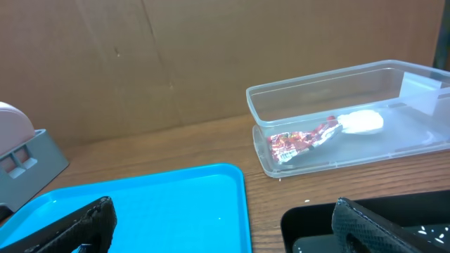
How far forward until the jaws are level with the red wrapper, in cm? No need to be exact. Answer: 24
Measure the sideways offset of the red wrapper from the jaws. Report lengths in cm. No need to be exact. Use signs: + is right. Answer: +10
